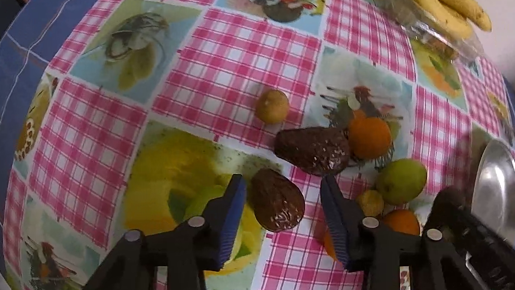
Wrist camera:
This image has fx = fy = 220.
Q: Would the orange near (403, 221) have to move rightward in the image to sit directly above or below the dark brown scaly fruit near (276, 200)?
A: no
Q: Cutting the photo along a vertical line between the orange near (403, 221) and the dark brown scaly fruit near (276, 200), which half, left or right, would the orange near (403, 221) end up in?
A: right
